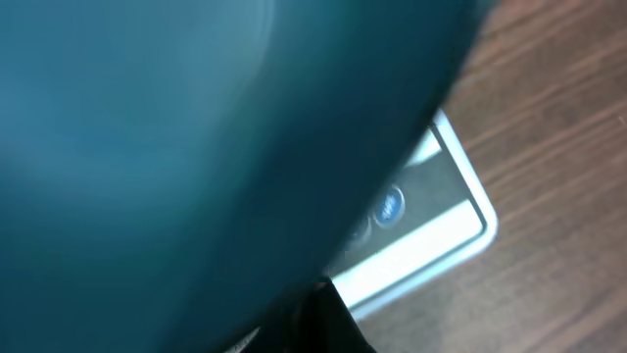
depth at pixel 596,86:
5.1 in.
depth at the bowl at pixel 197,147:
5.2 in.
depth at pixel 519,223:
5.5 in.
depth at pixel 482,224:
4.9 in.
